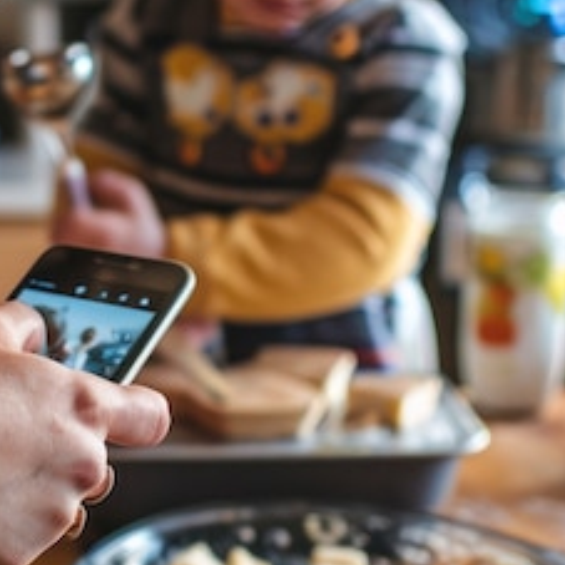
Any idea how far the metal baking pan at (294, 469) is from the smartphone at (103, 307)? No need to be exact. Write numbers in words.
Answer: Forty centimetres
What's the actual width across the smartphone? No need to be exact. Write numbers in words.
Answer: Eight centimetres
